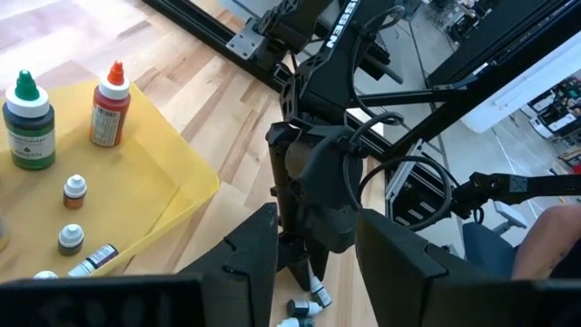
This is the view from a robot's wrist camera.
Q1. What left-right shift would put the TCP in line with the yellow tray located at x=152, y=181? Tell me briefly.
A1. My estimate is 18.9 centimetres to the left.

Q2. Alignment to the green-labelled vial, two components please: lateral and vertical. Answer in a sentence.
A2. Move the gripper 23.6 centimetres to the left and 1.6 centimetres up.

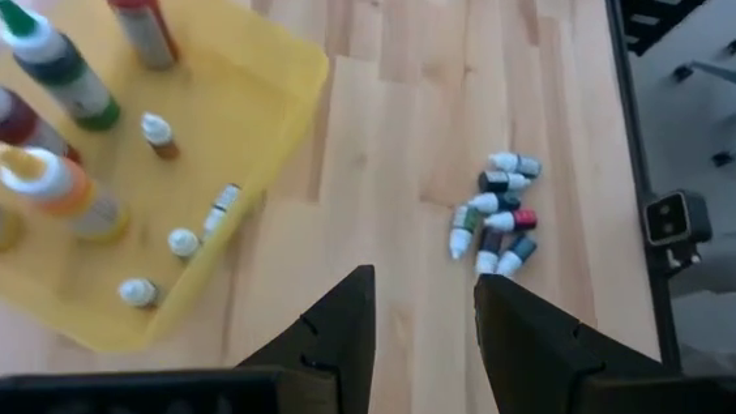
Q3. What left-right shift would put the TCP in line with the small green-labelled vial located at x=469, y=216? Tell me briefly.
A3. My estimate is 5.5 centimetres to the right.

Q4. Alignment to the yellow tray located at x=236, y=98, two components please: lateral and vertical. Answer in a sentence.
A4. Move the gripper 15.0 centimetres to the left and 2.3 centimetres up.

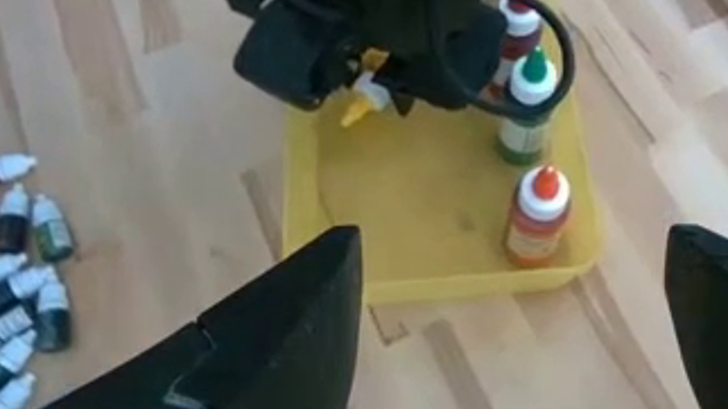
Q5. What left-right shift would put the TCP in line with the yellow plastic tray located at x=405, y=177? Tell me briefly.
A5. My estimate is 4.8 centimetres to the left.

